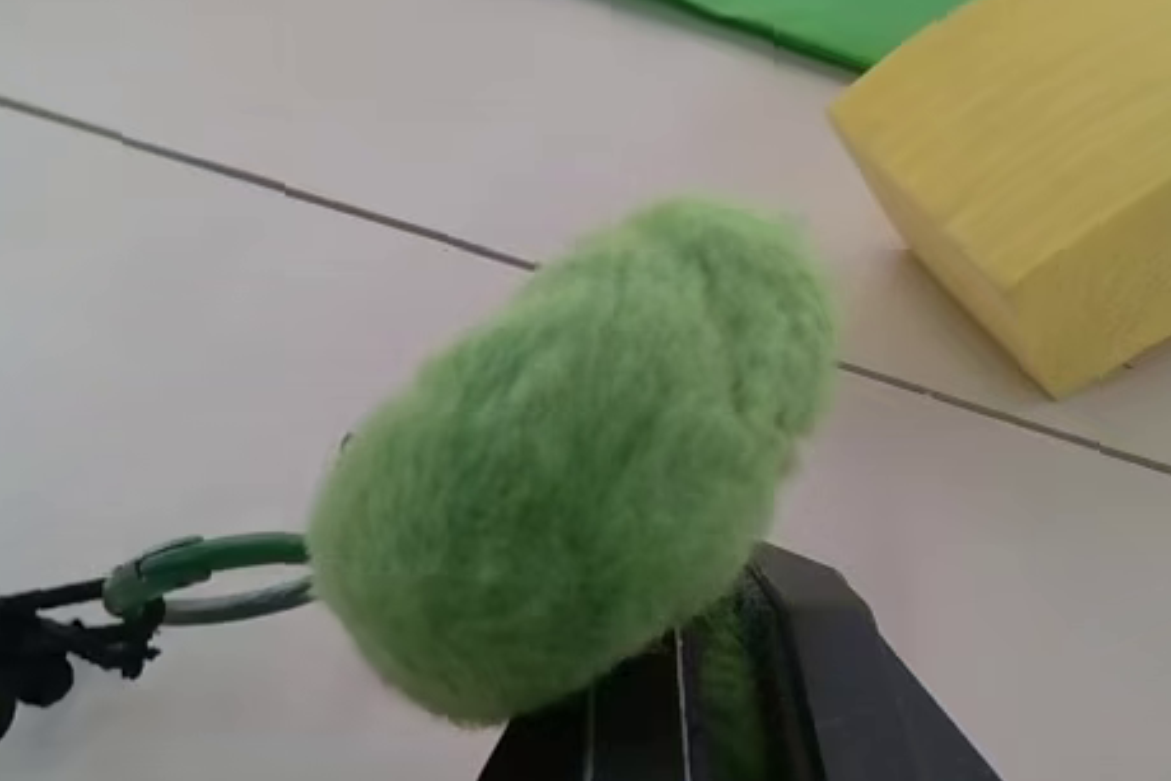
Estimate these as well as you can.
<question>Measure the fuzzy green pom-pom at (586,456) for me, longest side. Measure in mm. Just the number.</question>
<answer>41</answer>
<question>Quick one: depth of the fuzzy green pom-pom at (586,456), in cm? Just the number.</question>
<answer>6.3</answer>
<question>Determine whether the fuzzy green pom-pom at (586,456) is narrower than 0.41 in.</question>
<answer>No.</answer>
